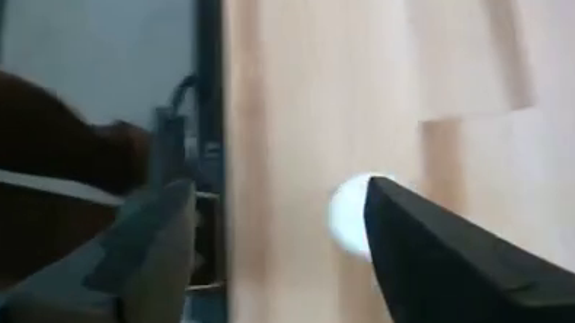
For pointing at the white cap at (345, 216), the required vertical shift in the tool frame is down.
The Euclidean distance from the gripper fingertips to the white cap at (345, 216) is 5.2 cm.
